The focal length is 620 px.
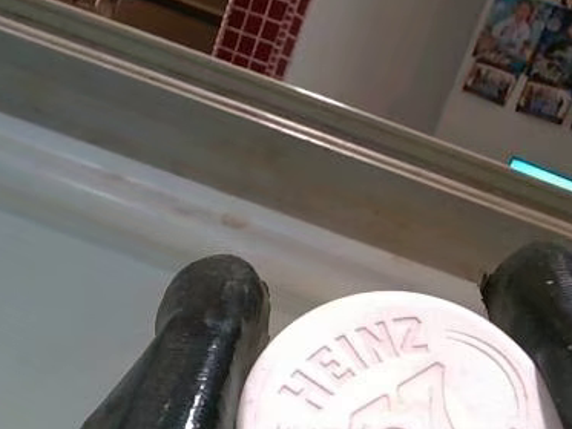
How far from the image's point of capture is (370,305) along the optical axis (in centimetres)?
7.5

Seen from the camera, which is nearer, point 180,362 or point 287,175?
point 180,362

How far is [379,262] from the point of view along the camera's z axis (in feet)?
0.668

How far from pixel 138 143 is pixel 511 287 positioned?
154 mm

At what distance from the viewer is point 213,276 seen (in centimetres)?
8.3

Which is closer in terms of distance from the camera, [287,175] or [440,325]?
[440,325]

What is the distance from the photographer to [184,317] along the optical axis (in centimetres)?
7.5

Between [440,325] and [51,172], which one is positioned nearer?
[440,325]

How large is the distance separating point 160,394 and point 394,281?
5.82 inches

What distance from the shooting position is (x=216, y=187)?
8.31 inches

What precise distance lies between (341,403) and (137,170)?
16.2 cm

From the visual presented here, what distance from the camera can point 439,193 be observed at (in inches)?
7.74

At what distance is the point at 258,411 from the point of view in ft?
0.220

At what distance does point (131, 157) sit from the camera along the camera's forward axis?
215mm

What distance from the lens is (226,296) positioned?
0.079 m

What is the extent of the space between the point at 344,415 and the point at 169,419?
0.062 feet

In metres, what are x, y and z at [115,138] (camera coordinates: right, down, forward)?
(-0.057, -0.025, 0.214)

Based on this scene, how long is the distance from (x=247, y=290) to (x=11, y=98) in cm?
17.7

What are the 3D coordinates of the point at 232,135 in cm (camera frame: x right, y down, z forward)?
(-1.7, -2.6, 20.7)

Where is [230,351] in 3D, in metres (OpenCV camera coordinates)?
(-0.006, 0.016, 0.072)
